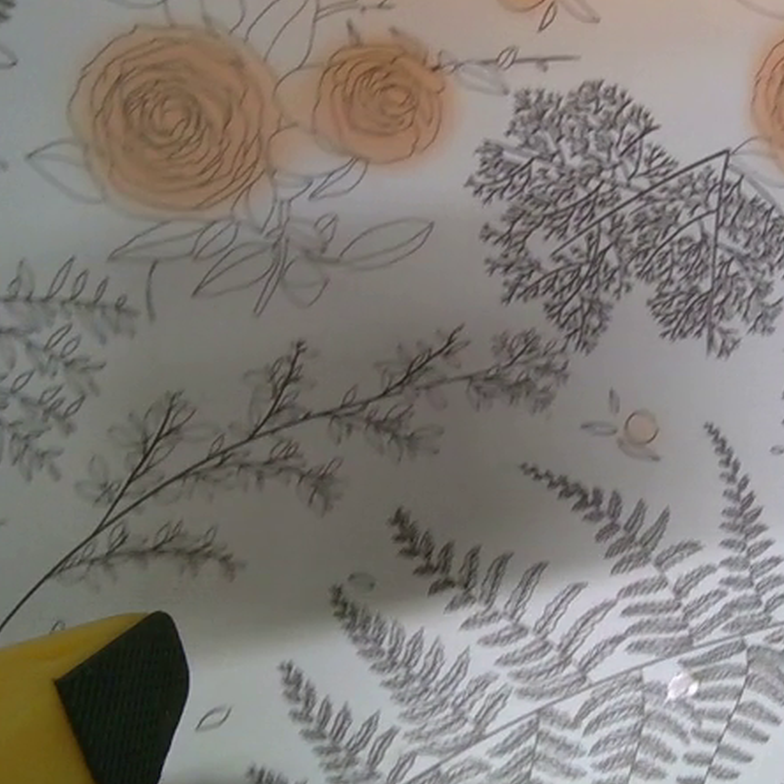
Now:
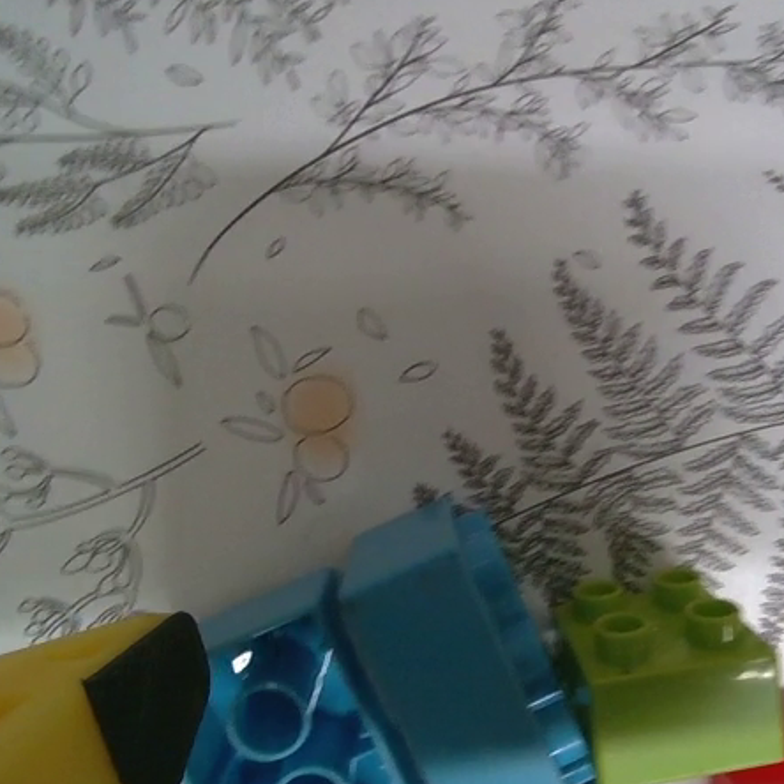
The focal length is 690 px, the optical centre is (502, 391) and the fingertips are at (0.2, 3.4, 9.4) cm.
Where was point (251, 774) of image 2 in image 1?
out of view
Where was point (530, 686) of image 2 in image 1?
out of view
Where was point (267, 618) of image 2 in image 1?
out of view
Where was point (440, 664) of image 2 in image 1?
out of view
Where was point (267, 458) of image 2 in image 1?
out of view
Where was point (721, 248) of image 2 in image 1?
[488, 543]
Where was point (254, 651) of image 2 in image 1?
out of view
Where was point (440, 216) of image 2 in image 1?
[214, 569]
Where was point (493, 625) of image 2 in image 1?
out of view
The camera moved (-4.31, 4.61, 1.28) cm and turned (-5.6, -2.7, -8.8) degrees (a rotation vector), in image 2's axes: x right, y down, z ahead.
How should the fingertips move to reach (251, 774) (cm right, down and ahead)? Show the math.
Match in image 1: out of view, so can't triangulate
Depth ≈ 11.5 cm
Right of the camera = (x − centre x) × depth ÷ focal length = (251 − 502) × 11.5 ÷ 690 = -4.2 cm
Down from the camera = (y − centre y) × depth ÷ focal length = (774 − 391) × 11.5 ÷ 690 = 6.4 cm
From the fingertips = (right, down, depth) − fingertips = (-4.2, 6.4, 11.5) − (0.2, 3.4, 9.4) = (-4.4, 3.0, 2.1) cm
Between the fingers? no
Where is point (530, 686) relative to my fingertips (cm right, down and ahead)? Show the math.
Match in image 1: out of view, so can't triangulate
Depth ≈ 11.1 cm
Right of the camera = (x − centre x) × depth ÷ focal length = (530 − 502) × 11.1 ÷ 690 = 0.5 cm
Down from the camera = (y − centre y) × depth ÷ focal length = (686 − 391) × 11.1 ÷ 690 = 4.7 cm
From the fingertips = (right, down, depth) − fingertips = (0.5, 4.7, 11.1) − (0.2, 3.4, 9.4) = (0.3, 1.3, 1.7) cm
Between the fingers? no
